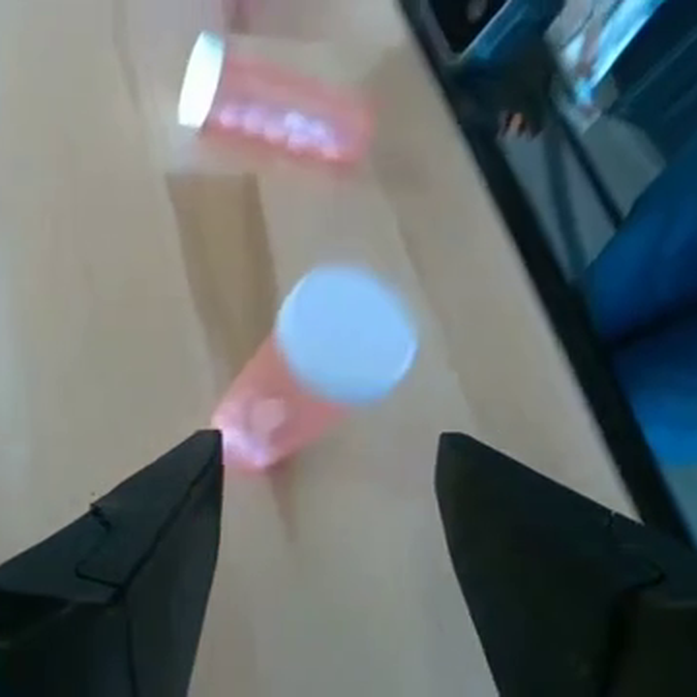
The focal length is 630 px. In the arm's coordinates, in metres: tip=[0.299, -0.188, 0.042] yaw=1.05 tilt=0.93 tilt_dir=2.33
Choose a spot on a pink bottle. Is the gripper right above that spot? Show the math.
Pink bottle: pixel (333, 357)
Going straight down, the gripper lands at: (231, 548)
Gap right in the picture ≈ -0.002 m
Gap up in the picture ≈ 0.020 m
Picture right, in the arm's axes = (cos(yaw), sin(yaw)) = (cos(1.05), sin(1.05)) = (0.498, 0.867)
Picture up, in the arm's axes = (-sin(yaw), cos(yaw)) = (-0.867, 0.498)
Move = gap right × picture right + gap up × picture up = -0.002 × (0.498, 0.867) + 0.020 × (-0.867, 0.498) = (-0.018, 0.008) m
Target = tip + move = (0.299, -0.188) + (-0.018, 0.008) = (0.281, -0.180) m
Length of the move = √((-0.018)² + 0.008²) = 0.01970 m
Lined up (within 0.02 m)? 0.01970 < 0.02, so yes
